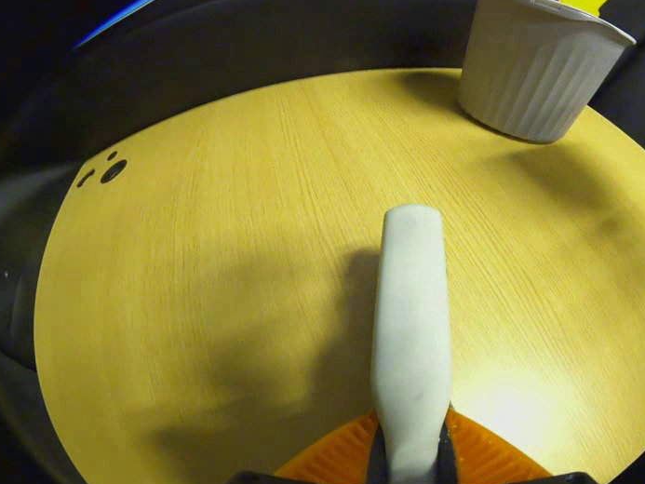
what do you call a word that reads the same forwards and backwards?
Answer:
it's called a palindrome.
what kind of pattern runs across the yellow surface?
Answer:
thin wood grain lines
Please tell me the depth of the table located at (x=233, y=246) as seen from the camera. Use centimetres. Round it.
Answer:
I'd say 24 cm.
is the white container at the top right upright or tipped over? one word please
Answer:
upright
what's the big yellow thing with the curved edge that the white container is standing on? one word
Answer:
table
